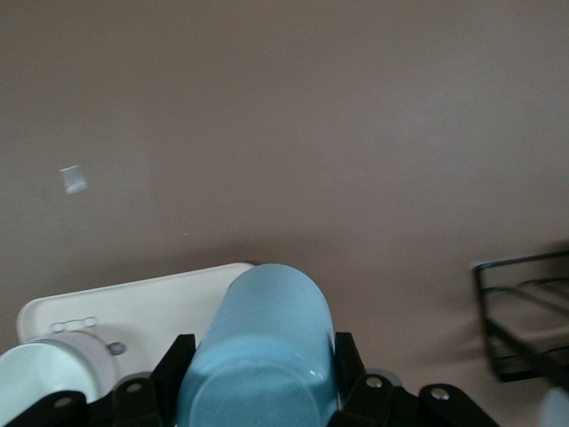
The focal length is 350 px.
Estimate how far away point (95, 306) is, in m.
0.41
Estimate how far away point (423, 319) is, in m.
0.39
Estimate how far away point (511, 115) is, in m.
0.36
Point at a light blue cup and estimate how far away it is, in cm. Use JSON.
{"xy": [261, 369], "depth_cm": 11.7}
